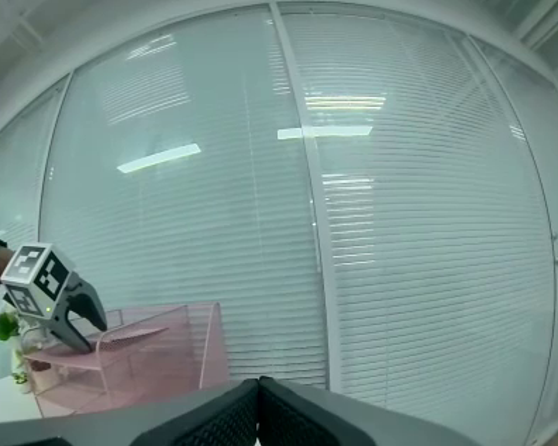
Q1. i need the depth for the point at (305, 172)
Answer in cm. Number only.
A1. 61.9

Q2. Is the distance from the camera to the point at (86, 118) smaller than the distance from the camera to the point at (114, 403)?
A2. no

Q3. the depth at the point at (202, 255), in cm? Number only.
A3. 56.6

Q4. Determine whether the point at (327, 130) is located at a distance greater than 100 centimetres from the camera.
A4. no

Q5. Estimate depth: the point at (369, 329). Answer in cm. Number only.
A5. 51.1

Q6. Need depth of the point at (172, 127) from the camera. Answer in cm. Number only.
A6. 66.5

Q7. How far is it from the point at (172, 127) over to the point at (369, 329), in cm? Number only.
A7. 87.8

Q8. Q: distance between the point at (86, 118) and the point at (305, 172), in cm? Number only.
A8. 96.0

